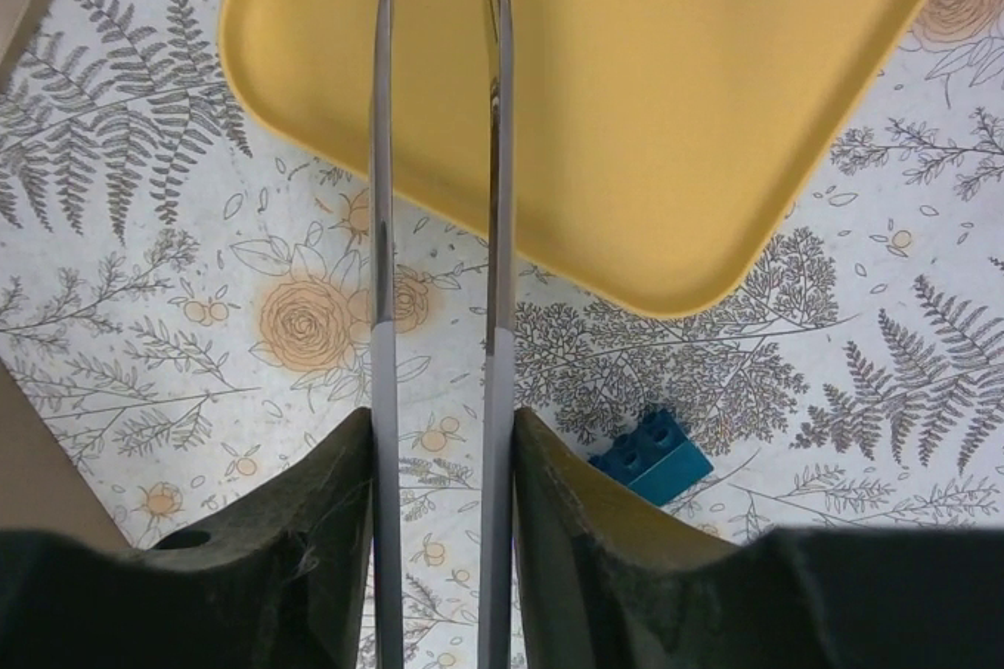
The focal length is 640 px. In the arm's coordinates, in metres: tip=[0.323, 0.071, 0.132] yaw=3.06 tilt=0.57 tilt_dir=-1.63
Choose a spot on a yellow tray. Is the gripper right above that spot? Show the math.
Yellow tray: at (694, 79)
Going straight down, the gripper lands at: (451, 297)
Gap right in the picture ≈ 0.093 m
Gap up in the picture ≈ 0.085 m
Picture right, in the arm's axes = (cos(yaw), sin(yaw)) = (cos(3.06), sin(3.06)) = (-0.997, 0.082)
Picture up, in the arm's axes = (-sin(yaw), cos(yaw)) = (-0.082, -0.997)
Move = gap right × picture right + gap up × picture up = 0.093 × (-0.997, 0.082) + 0.085 × (-0.082, -0.997) = (-0.100, -0.077) m
Target = tip + move = (0.323, 0.071) + (-0.100, -0.077) = (0.223, -0.006) m
Distance to move = √((-0.100)² + (-0.077)²) = 0.126 m
Lined up (within 0.02 m)? 0.126 ≥ 0.02, so no
